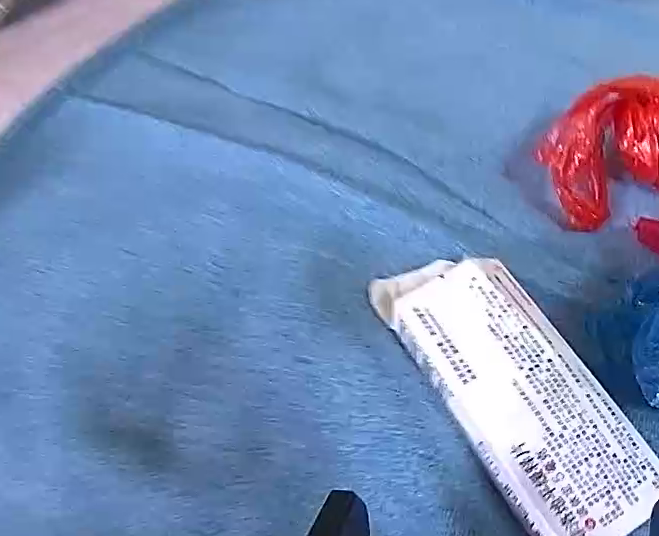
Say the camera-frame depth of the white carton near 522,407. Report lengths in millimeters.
170

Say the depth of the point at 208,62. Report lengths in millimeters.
346

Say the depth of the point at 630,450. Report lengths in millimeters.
158

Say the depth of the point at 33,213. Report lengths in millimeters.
262

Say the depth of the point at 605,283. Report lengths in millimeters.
231

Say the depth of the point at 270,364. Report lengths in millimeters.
203

